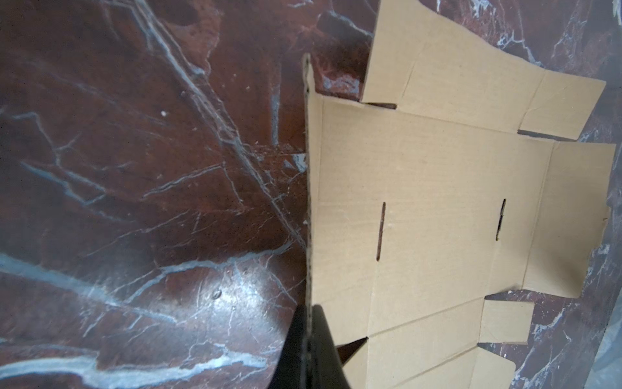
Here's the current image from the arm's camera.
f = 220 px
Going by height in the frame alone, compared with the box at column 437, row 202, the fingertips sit lower.
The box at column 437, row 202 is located 13.0 cm from the end effector's fingertips.
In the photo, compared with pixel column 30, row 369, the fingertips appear higher.
